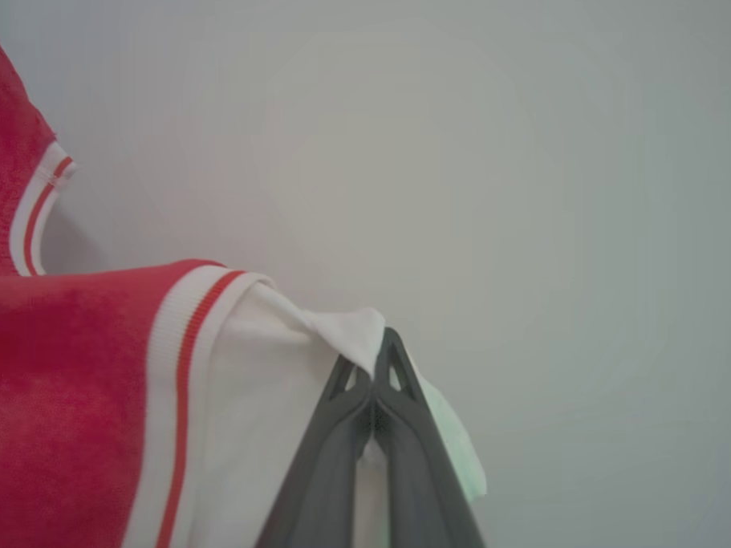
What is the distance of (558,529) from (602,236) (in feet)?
0.491

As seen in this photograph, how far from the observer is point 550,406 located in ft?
0.641

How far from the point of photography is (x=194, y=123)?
201 mm

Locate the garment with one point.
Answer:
(1, 397)

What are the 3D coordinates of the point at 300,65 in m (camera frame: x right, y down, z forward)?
(-0.032, -0.105, 0.199)

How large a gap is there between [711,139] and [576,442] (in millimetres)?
153

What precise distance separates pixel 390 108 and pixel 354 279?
87 mm

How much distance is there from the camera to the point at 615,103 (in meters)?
0.175

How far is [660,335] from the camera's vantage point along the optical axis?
185 millimetres

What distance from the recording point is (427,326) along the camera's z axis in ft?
0.640

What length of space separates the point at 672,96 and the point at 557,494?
0.195 metres

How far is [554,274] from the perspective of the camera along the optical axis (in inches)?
7.50

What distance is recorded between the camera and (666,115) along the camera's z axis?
17.2 cm

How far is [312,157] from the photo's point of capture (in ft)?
0.653

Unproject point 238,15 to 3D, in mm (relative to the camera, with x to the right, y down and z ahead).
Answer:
(-64, -131, 198)
